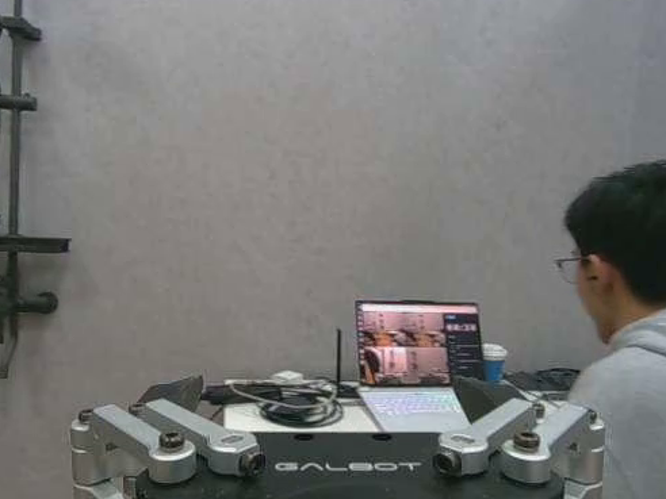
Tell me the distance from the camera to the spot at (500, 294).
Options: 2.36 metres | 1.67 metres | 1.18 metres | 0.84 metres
1.67 metres
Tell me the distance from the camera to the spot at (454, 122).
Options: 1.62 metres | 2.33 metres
1.62 metres
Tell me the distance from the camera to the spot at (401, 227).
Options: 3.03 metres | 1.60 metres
1.60 metres
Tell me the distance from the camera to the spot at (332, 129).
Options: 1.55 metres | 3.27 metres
1.55 metres
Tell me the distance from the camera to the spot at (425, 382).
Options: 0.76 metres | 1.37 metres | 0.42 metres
1.37 metres
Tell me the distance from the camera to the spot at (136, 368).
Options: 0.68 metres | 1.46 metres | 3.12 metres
1.46 metres
